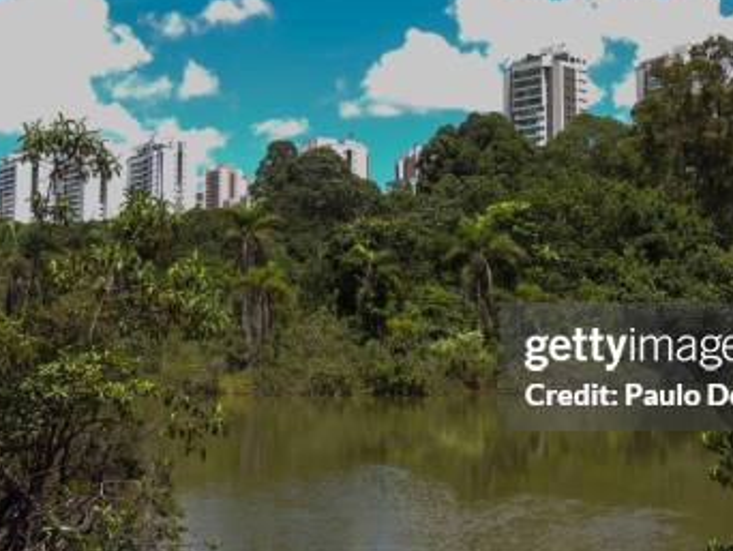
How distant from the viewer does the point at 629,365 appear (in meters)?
35.8

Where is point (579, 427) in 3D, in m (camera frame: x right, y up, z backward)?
(6.15, -4.37, -30.70)

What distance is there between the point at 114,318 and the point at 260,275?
84.6 feet

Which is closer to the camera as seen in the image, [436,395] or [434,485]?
[434,485]

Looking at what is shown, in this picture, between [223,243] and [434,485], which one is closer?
[434,485]

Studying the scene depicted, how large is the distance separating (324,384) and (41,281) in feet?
83.3

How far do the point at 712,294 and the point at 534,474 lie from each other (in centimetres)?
1382

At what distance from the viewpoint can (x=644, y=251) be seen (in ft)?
127

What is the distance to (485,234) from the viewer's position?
3887 centimetres

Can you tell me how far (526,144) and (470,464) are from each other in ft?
118

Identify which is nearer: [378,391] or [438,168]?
[378,391]

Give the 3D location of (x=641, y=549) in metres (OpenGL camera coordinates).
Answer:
(3.84, -3.81, -14.95)

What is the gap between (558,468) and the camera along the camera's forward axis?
74.3ft

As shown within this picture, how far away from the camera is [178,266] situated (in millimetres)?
10923

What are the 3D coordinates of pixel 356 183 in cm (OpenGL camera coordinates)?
(-53, 514, -5849)

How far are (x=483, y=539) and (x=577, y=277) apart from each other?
2606cm

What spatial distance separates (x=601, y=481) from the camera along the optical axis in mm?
20747

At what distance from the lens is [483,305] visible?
129 ft

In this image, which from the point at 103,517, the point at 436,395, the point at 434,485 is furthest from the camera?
the point at 436,395

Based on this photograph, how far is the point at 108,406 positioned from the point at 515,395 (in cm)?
2647

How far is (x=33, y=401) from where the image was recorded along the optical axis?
10.1 m

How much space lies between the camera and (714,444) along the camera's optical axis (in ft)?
31.8

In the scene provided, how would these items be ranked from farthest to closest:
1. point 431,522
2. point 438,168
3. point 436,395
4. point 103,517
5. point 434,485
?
point 438,168 > point 436,395 > point 434,485 > point 431,522 > point 103,517
